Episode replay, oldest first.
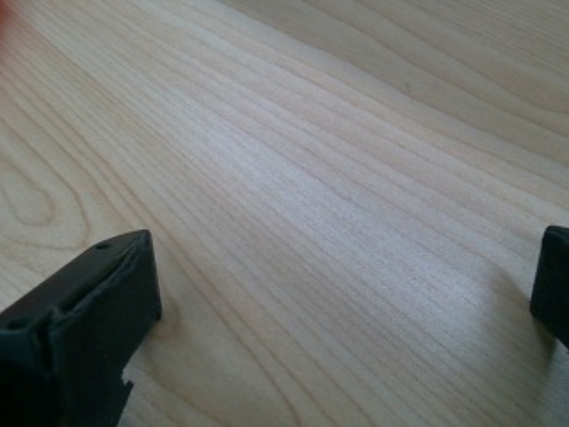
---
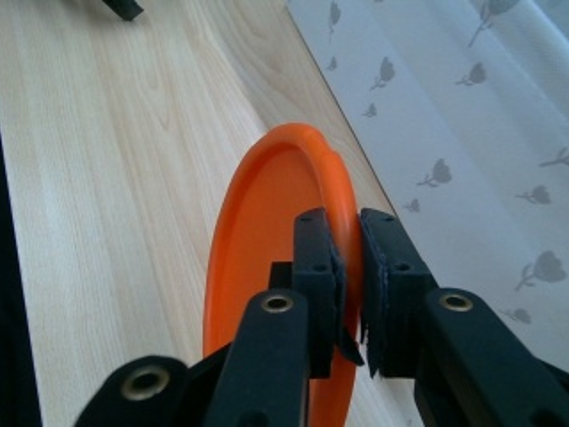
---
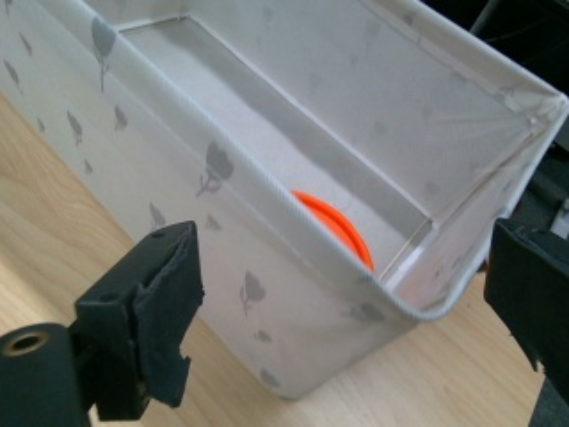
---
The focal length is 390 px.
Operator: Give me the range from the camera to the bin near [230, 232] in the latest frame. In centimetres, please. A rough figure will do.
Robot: 21
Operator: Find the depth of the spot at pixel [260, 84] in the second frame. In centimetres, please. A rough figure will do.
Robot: 40
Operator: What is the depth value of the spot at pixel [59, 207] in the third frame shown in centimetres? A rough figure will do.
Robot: 35
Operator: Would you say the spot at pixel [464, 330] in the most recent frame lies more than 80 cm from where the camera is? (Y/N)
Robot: N
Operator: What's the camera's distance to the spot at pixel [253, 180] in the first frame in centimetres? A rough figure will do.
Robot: 12
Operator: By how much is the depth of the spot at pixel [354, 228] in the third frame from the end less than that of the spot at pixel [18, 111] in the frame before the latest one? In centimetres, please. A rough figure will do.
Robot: 24
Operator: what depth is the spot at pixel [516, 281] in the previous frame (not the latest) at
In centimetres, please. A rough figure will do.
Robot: 24
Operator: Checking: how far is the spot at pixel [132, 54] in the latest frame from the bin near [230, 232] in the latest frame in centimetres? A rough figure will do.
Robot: 10
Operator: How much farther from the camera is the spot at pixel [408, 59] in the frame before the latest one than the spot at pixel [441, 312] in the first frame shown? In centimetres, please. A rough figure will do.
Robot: 18
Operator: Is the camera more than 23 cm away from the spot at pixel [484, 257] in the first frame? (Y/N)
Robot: N
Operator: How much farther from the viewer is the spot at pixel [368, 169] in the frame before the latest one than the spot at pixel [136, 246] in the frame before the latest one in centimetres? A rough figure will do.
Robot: 6
